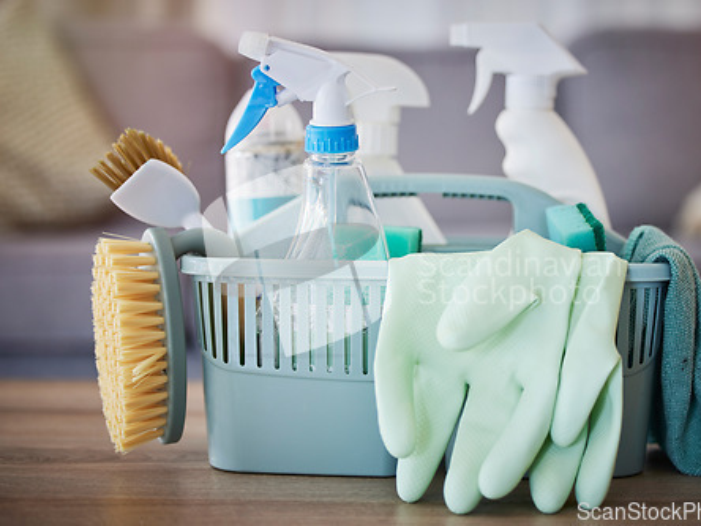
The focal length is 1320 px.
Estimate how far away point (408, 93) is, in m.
1.262
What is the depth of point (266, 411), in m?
1.001
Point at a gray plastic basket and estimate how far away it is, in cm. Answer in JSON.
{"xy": [333, 345], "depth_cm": 98.4}
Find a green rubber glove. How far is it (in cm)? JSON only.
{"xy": [472, 360], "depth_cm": 95.0}
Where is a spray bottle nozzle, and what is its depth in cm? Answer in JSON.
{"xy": [294, 82], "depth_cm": 97.7}
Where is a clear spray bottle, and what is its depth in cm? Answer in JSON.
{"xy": [324, 174], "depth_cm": 100.5}
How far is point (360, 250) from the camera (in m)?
1.008
